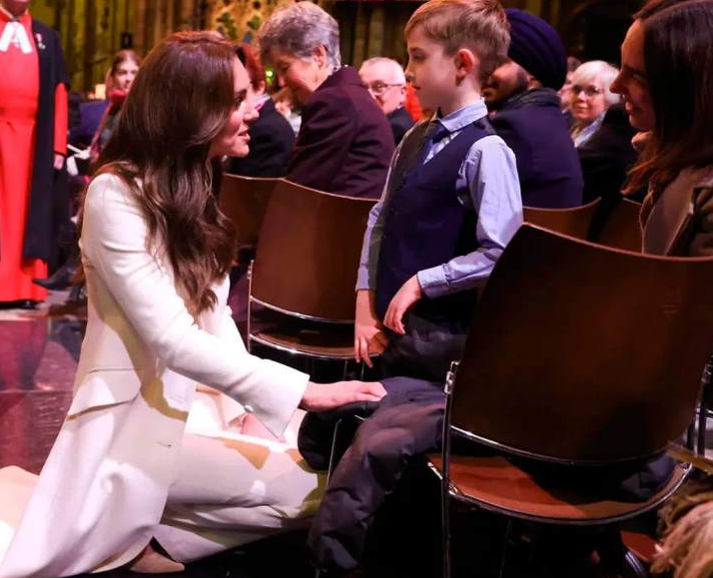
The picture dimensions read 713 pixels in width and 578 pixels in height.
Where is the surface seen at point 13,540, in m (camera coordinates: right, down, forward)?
(-0.71, 0.52, 1.80)

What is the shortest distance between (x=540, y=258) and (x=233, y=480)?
936 millimetres

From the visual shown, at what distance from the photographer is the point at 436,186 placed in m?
1.91

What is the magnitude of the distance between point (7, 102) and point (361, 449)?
3587 mm

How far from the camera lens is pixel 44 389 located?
10.8 ft

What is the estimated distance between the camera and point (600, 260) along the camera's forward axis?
1.31 m

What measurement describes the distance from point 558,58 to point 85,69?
919 centimetres

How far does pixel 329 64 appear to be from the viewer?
11.0 ft

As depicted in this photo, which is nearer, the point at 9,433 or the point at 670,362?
the point at 670,362

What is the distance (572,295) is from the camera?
4.40ft

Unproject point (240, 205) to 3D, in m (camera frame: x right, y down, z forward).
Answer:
(-0.43, -0.31, 3.25)

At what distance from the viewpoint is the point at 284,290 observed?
8.76 feet

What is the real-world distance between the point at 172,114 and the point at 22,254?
317cm

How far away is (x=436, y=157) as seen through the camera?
192cm

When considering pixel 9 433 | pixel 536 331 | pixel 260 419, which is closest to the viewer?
pixel 536 331

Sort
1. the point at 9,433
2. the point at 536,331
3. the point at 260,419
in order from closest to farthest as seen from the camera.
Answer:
the point at 536,331, the point at 260,419, the point at 9,433

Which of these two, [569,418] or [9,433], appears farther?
[9,433]

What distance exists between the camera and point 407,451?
5.07ft

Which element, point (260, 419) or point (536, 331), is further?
point (260, 419)

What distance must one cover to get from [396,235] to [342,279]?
65 cm

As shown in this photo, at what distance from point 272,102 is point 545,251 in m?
2.57

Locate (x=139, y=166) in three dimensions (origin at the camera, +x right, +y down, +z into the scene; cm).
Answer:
(-44, -25, 179)

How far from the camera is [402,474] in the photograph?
5.28 ft
